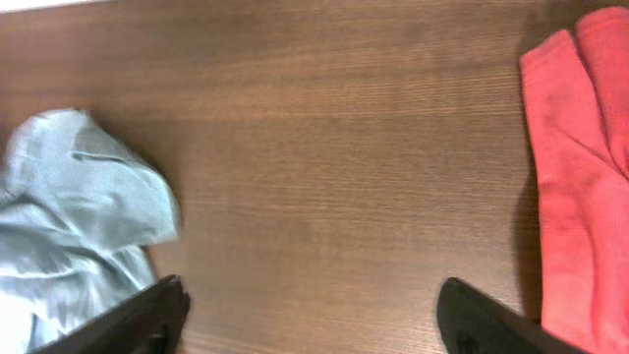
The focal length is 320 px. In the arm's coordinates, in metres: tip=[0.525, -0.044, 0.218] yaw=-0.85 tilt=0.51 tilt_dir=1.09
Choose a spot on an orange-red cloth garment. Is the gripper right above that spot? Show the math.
Orange-red cloth garment: at (575, 75)
Spot straight below the gripper: (357, 222)
Gap right in the picture ≈ 0.171 m
Gap up in the picture ≈ 0.122 m
Picture right, in the arm's axes = (cos(yaw), sin(yaw)) = (cos(-0.85), sin(-0.85)) = (0.660, -0.751)
Picture up, in the arm's axes = (-sin(yaw), cos(yaw)) = (0.751, 0.660)
Move = gap right × picture right + gap up × picture up = 0.171 × (0.660, -0.751) + 0.122 × (0.751, 0.660) = (0.204, -0.048) m
Target = tip + move = (0.525, -0.044) + (0.204, -0.048) = (0.729, -0.092) m
Length of the move = √(0.204² + (-0.048)²) = 0.210 m
Lined up (within 0.02 m)? 0.210 ≥ 0.02, so no
